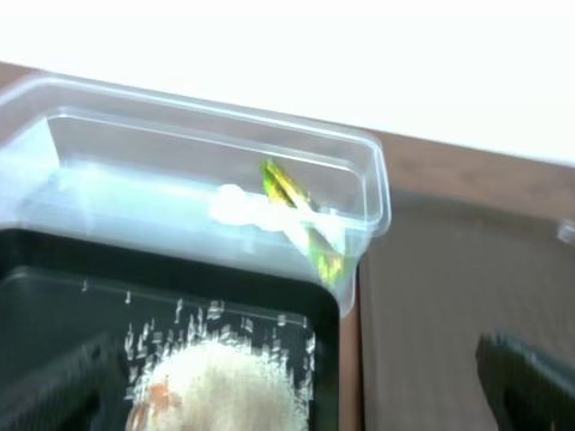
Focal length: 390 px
For this image, is the camera closer to the surface at (507, 390) or not, when compared with the surface at (285, 54)?
(a) Yes
(b) No
-> a
For this image, is the camera closer to the surface at (12, 238) or not, when compared with the surface at (127, 72)?
(a) No
(b) Yes
-> b
For this image, is the camera closer to the surface at (524, 256) or not, when compared with the surface at (548, 188)?
(a) Yes
(b) No
-> a
Looking at this photo, what's the depth of the surface at (413, 55)?
(a) 291 millimetres
(b) 542 millimetres
(c) 156 millimetres
-> b
Any idea how far the surface at (12, 238) is from the surface at (548, 188)?
(a) 1319 millimetres
(b) 650 millimetres
(c) 2677 millimetres
(d) 5433 millimetres
-> b
